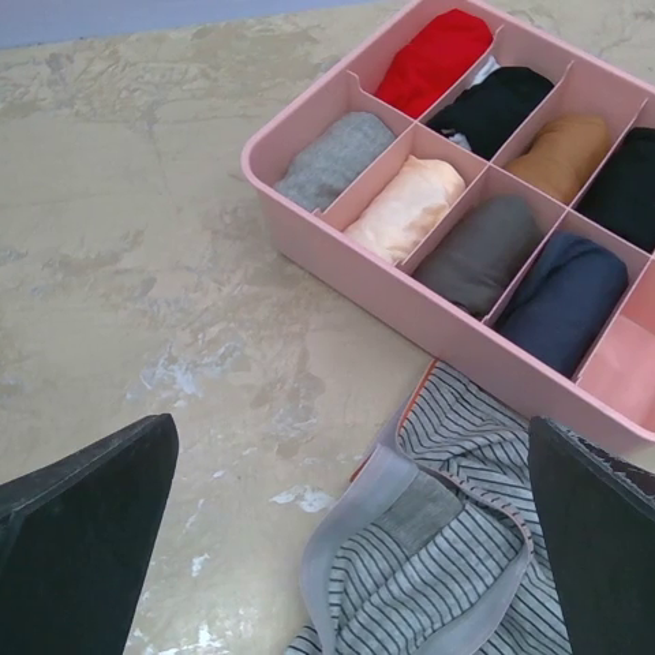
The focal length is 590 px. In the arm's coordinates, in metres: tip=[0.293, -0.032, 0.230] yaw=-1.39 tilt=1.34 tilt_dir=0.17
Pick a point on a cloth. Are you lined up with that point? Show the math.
Cloth: at (470, 269)
Where the gripper would land if lowered straight down: (349, 551)
Error right in the picture ≈ 0.071 m
Error up in the picture ≈ 0.158 m
Picture right, in the arm's axes = (cos(yaw), sin(yaw)) = (cos(-1.39), sin(-1.39)) = (0.180, -0.984)
Picture up, in the arm's axes = (-sin(yaw), cos(yaw)) = (0.984, 0.180)
Move = error right · picture right + error up · picture up = 0.071 · (0.180, -0.984) + 0.158 · (0.984, 0.180) = (0.168, -0.041) m
New position = tip + move = (0.293, -0.032) + (0.168, -0.041) = (0.461, -0.073) m
Distance to move = √(0.168² + (-0.041)²) = 0.173 m
Lined up (within 0.02 m)? 0.173 ≥ 0.02, so no
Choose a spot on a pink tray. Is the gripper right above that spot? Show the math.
Pink tray: at (637, 399)
Where the gripper would land if lowered straight down: (349, 551)
Error right in the picture ≈ 0.191 m
Error up in the picture ≈ 0.099 m
Picture right, in the arm's axes = (cos(yaw), sin(yaw)) = (cos(-1.39), sin(-1.39)) = (0.180, -0.984)
Picture up, in the arm's axes = (-sin(yaw), cos(yaw)) = (0.984, 0.180)
Move = error right · picture right + error up · picture up = 0.191 · (0.180, -0.984) + 0.099 · (0.984, 0.180) = (0.132, -0.170) m
New position = tip + move = (0.293, -0.032) + (0.132, -0.170) = (0.425, -0.202) m
Distance to move = √(0.132² + (-0.170)²) = 0.215 m
Lined up (within 0.02 m)? 0.215 ≥ 0.02, so no
